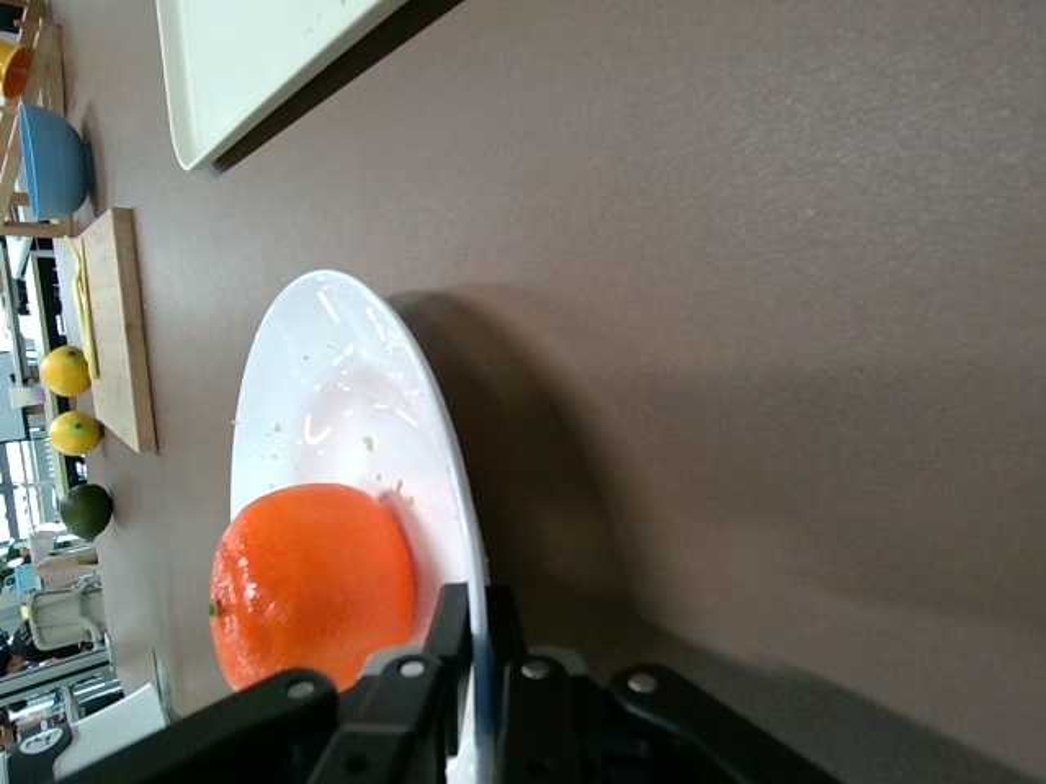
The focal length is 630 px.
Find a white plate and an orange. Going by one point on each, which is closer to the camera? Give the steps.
White plate: pixel (344, 407), depth ≈ 23.8 cm
Orange: pixel (311, 572), depth ≈ 17.5 cm
Compare the depths: 17.5 < 23.8
Closer: orange
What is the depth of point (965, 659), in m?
0.105
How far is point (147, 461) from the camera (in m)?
0.683
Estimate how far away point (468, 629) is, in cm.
13.8
